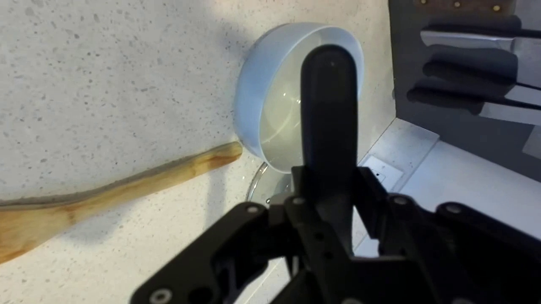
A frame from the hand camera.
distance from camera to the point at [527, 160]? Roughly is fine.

53 centimetres

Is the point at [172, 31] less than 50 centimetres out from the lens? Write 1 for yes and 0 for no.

1

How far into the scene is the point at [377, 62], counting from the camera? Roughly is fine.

54 centimetres

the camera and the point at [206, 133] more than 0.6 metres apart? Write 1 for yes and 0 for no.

0

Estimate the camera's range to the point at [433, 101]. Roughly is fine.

56 centimetres

